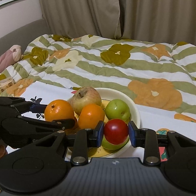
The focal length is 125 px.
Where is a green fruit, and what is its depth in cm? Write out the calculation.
Position in the image: (117, 109)
Opposite edges: (105, 107), (130, 113)
Apparent span = sqrt((130 - 105)^2 + (113 - 107)^2) = 26 px
Actual span: about 5.5 cm
Distance from the camera = focal length * actual span / apparent span = 125 * 5.5 / 26 = 26.4 cm
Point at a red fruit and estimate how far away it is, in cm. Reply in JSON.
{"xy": [116, 131], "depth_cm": 12.8}
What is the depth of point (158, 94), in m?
0.588
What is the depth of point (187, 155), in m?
0.053
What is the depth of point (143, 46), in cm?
104.5
